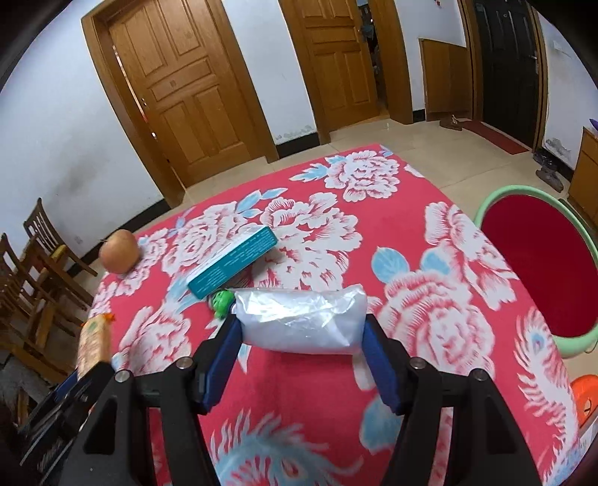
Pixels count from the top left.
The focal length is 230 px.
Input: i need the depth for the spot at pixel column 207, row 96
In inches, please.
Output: 52.8 in.
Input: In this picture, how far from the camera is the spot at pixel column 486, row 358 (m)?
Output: 0.110 m.
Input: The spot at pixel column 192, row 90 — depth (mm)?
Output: 1268 mm.
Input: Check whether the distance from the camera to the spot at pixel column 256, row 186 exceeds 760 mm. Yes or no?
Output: No.
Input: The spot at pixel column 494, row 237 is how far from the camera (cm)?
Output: 26.1 cm.
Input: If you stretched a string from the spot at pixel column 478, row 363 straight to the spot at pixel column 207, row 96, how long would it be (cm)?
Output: 200.2 cm.
